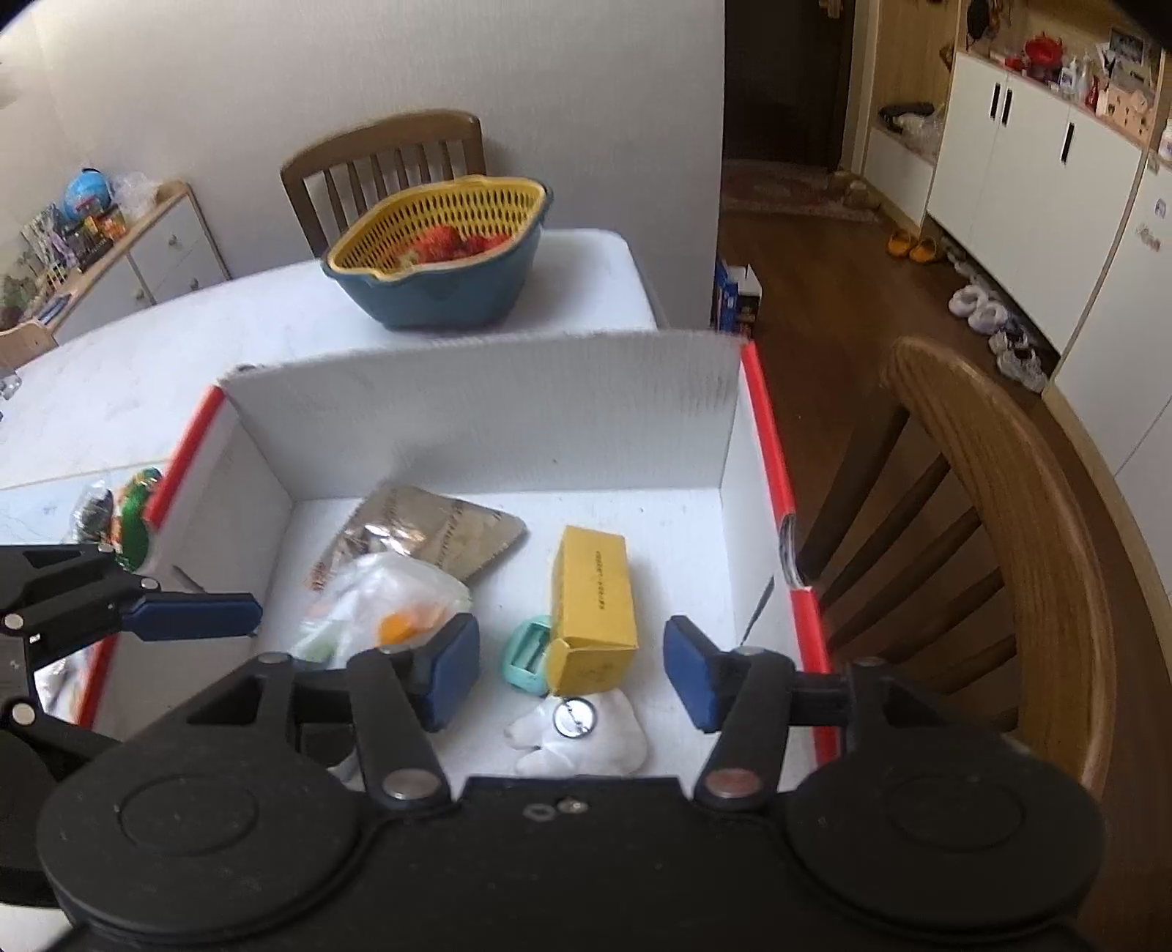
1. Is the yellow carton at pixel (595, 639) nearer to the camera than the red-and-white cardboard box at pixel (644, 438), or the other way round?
The yellow carton is in front.
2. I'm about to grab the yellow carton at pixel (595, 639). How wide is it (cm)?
3.4 centimeters wide.
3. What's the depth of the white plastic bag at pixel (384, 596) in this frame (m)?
Roughly 0.201 meters.
